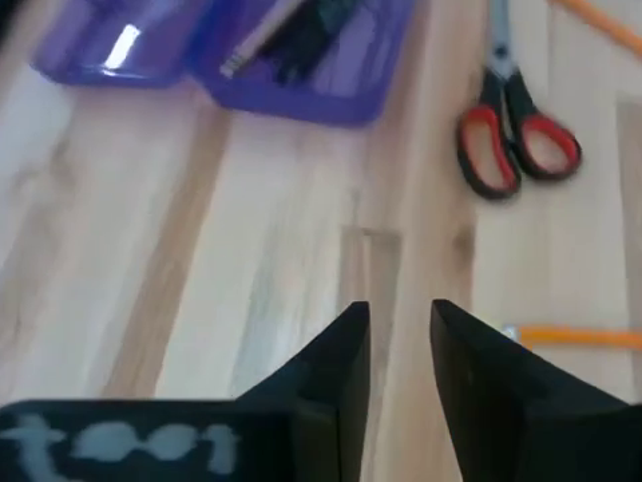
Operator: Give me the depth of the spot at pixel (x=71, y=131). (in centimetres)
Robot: 34.1cm.
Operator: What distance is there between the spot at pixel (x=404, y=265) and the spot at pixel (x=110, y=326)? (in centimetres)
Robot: 18.3cm.
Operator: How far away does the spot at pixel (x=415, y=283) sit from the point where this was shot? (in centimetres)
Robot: 25.3cm.
